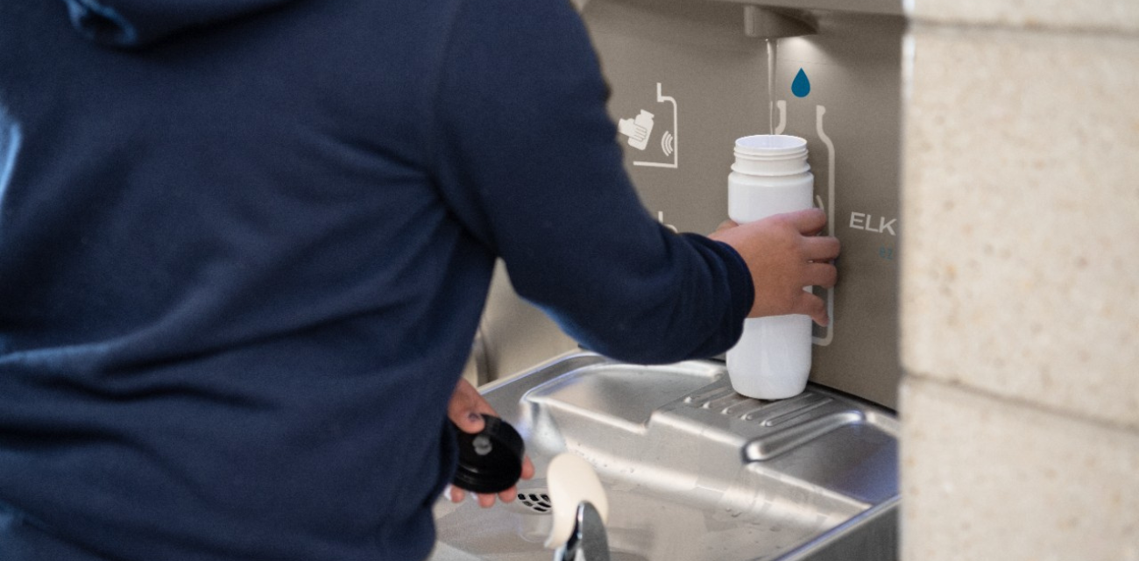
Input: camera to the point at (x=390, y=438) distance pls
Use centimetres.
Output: Around 120.2 centimetres.
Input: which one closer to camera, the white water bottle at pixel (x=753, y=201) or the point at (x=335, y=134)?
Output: the point at (x=335, y=134)
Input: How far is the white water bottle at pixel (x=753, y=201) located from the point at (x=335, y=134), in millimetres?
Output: About 519 millimetres.
